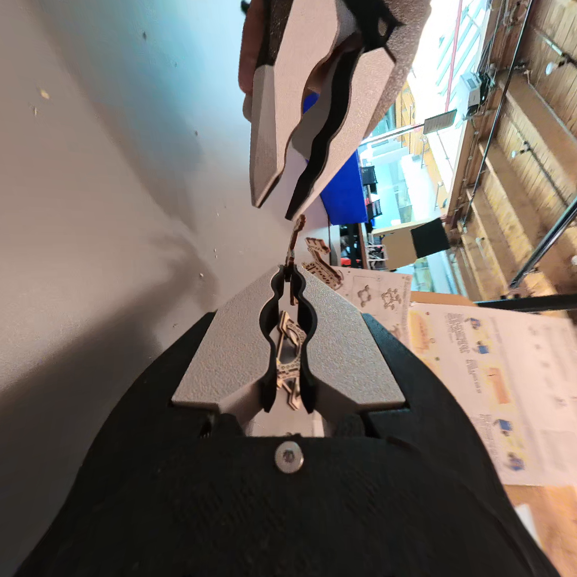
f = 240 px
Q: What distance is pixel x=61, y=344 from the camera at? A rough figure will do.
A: Depth: 9 centimetres.
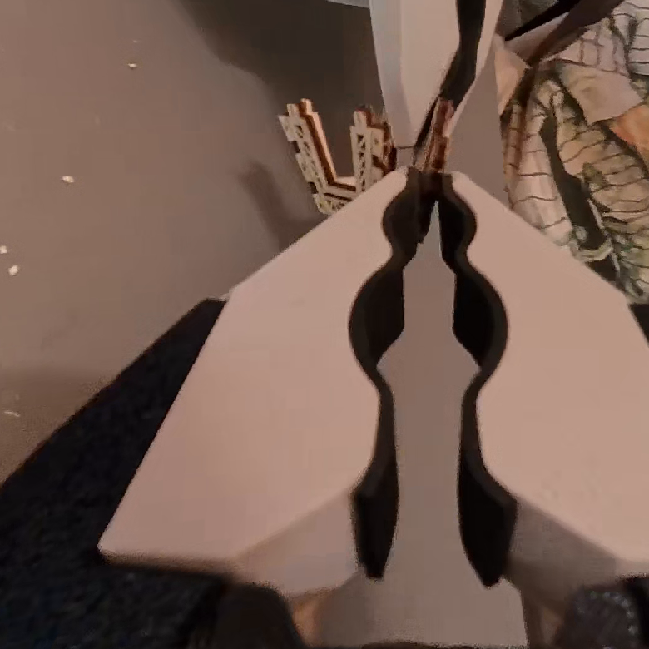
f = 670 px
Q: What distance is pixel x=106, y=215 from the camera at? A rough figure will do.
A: Depth: 18 centimetres.
